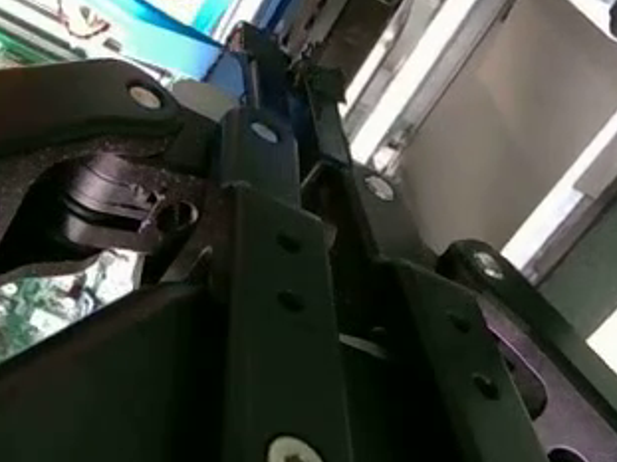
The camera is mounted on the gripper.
**At what distance from the camera does the point at 276,334 appear? Reply in plain English.**
The depth is 3.1 inches.

**is the point at 364,84 nearer to camera compared to the point at 395,355
True or false?**
False

**The point at 304,36 vs the point at 358,367: how much deeper into the scene is the first? Reply in plain English.**
About 3.1 inches further away.

**how far the point at 304,36 from the point at 276,334
Reply in plain English.**
Best guess: 4.2 inches.

**How far does the camera sit from the point at 602,100? Reply in plain English.**
About 7.5 inches.

**Can you tell how far the point at 42,141 is from the camera? Reply in plain English.**
Approximately 3.5 inches.

